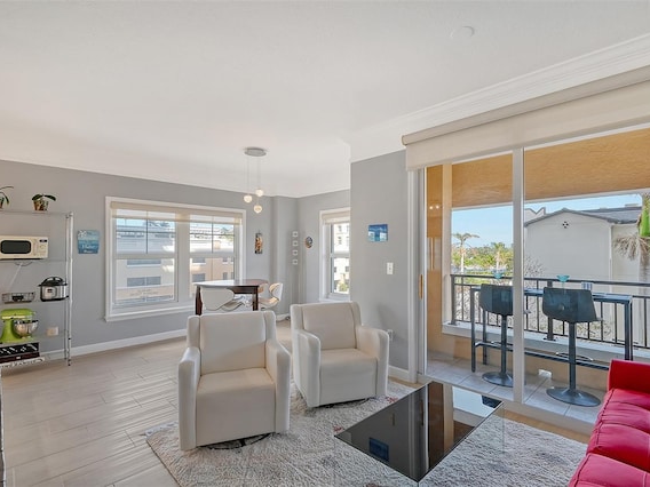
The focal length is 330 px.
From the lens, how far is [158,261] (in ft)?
16.8

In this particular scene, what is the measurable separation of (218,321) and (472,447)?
210 cm

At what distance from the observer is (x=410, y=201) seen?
136 inches

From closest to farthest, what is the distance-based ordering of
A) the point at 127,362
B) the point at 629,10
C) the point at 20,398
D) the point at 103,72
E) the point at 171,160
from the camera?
1. the point at 629,10
2. the point at 103,72
3. the point at 20,398
4. the point at 127,362
5. the point at 171,160

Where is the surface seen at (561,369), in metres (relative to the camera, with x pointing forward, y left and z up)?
(2.96, -2.12, -1.13)

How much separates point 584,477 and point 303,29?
259cm

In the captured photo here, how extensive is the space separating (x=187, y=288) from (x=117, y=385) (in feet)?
7.12

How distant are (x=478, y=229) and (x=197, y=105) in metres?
2.90

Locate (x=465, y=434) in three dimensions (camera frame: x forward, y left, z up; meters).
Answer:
(1.91, -0.81, -1.10)

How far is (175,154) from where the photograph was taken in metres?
4.67

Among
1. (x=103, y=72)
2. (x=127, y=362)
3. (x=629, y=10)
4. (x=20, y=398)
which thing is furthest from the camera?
(x=127, y=362)

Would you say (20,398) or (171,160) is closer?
(20,398)

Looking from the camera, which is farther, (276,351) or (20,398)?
(20,398)

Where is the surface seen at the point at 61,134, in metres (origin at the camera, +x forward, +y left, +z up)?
(3.79, 3.01, 1.25)

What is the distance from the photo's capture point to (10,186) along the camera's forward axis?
13.0 feet

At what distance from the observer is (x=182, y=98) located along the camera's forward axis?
2933mm

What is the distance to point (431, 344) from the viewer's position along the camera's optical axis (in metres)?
3.51

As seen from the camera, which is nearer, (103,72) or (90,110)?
(103,72)

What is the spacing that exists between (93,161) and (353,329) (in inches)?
161

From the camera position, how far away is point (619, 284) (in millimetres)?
2607

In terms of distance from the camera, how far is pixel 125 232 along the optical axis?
15.8 ft

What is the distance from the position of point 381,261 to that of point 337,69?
6.66 feet

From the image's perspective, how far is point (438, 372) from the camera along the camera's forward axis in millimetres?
3438
